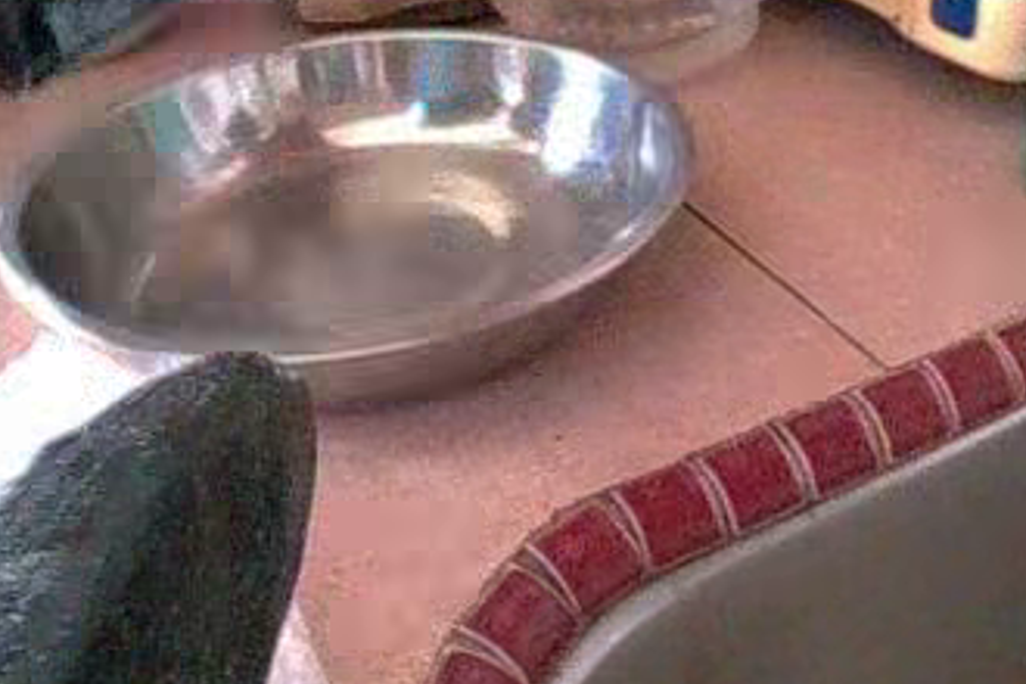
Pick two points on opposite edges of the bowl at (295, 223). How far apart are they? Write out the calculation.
True size ~ 15.3 cm
Edge pixels: (1, 261), (685, 175)
Size in the image = sqrt((685 - 1)**2 + (261 - 175)**2) = 689 px
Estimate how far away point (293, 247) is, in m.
0.335
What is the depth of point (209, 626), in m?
0.078
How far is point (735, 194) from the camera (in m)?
0.346
